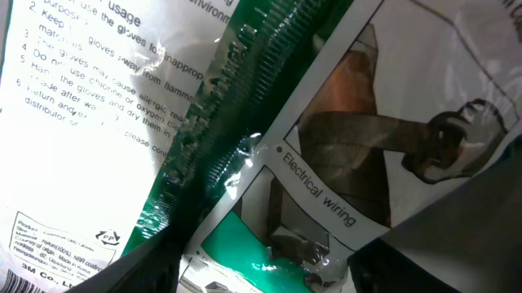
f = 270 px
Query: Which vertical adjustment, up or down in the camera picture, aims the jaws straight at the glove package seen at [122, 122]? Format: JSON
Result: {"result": "up"}
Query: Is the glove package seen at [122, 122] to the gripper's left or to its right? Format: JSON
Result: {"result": "left"}
